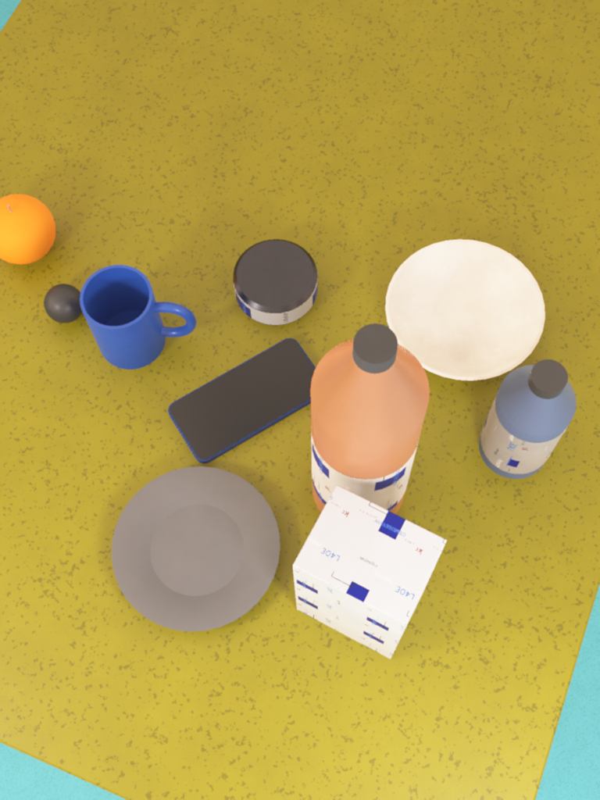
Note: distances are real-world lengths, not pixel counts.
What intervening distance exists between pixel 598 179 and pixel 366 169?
250 millimetres

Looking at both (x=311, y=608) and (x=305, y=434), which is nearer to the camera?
(x=311, y=608)

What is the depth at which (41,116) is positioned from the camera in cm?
114.2

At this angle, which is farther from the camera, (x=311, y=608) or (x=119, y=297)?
(x=119, y=297)

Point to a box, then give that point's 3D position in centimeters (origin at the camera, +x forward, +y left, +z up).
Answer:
(364,570), at (76.4, -4.8, -12.8)

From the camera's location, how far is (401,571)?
76.4 centimetres

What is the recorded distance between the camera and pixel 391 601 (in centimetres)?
75.5

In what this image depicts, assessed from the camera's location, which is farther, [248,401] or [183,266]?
[183,266]

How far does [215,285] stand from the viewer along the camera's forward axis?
1.054 metres

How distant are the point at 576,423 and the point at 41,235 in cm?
56.3

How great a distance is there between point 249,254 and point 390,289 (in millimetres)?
147

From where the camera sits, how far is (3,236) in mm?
1014

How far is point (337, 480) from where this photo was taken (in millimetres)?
831

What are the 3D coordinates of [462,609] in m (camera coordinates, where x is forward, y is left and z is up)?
(0.920, -0.147, -0.190)

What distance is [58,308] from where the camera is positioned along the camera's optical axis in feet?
3.304

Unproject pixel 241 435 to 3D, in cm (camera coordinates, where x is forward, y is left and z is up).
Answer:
(98.0, 5.6, -3.4)

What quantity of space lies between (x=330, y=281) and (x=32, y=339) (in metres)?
0.311

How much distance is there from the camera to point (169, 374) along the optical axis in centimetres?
101.6

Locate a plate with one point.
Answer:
(195, 548)
